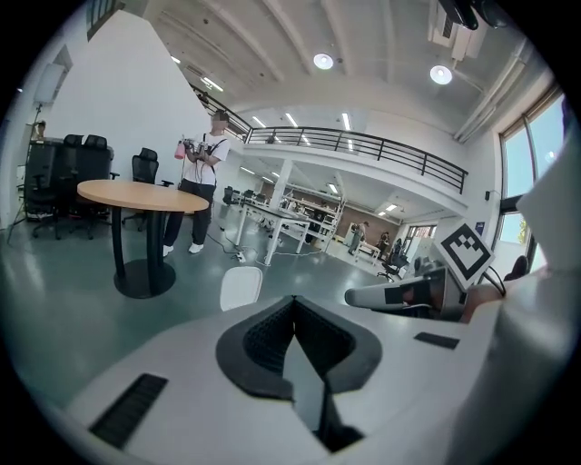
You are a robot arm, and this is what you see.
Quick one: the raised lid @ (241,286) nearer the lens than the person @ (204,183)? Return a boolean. true
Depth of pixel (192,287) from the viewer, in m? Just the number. 0.975
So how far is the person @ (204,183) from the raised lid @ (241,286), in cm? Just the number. 136.2
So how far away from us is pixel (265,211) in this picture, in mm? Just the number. 1807
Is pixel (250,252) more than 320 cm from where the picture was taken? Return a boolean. false
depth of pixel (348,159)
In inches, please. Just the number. 122.4
